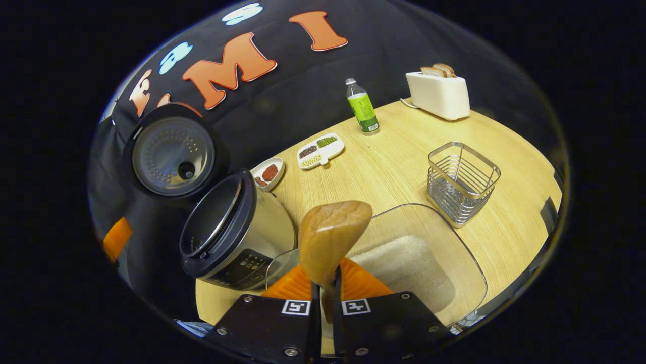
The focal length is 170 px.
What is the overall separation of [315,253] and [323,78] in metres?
0.662

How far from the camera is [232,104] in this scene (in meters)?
0.500

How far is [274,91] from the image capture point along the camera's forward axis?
0.511 meters

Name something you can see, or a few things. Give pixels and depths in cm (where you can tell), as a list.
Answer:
- rounded wooden spoon (333, 238): 7.8 cm
- wire chopstick holder (462, 182)

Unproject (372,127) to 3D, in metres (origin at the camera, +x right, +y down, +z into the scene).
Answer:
(0.139, -0.190, 0.433)

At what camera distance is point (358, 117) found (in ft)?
1.386

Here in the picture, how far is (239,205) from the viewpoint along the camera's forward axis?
0.188 m

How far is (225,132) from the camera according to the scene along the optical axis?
57.4 centimetres

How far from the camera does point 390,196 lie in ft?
0.942

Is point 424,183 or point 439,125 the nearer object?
point 424,183

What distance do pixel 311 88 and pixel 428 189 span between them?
57.6 cm

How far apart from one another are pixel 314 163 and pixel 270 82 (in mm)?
413

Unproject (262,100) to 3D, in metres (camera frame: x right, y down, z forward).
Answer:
(-0.245, -0.378, 0.528)

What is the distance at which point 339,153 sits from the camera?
0.459 meters

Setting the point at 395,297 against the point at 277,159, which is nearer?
the point at 395,297

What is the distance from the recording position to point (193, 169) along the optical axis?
0.263 meters

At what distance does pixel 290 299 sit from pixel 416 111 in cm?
63.7

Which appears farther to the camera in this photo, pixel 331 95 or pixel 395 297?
pixel 331 95
